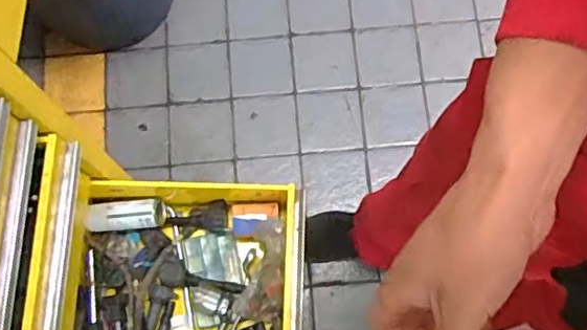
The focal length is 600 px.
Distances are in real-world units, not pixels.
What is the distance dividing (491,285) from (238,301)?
2.661 feet

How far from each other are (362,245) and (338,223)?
10.6cm

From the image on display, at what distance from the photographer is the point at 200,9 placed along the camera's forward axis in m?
1.582

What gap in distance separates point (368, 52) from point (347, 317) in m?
0.671

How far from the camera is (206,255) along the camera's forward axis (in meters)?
1.149

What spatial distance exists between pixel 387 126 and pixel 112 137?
678mm

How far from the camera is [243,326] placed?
111.6cm

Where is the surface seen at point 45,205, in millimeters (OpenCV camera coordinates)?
(-339, 56, 808)

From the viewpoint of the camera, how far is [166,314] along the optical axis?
1130mm

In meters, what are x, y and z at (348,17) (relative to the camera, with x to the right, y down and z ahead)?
(0.145, -0.385, 1.576)

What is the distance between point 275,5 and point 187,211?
666 millimetres

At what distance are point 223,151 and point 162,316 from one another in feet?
1.575

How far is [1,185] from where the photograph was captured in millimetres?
727

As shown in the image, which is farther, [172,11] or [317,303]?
[172,11]

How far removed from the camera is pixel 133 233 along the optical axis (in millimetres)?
1156

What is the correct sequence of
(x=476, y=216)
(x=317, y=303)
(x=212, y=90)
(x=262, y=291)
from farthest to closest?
1. (x=212, y=90)
2. (x=317, y=303)
3. (x=262, y=291)
4. (x=476, y=216)

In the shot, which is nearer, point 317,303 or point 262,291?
point 262,291

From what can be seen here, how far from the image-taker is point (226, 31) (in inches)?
61.22

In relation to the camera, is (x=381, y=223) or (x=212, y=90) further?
(x=212, y=90)

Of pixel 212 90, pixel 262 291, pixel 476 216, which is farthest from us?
pixel 212 90

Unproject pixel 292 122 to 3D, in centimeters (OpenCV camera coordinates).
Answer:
(-0.3, -10.7, 150.1)

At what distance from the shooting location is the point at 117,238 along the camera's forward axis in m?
1.155

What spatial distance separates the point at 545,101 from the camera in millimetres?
324
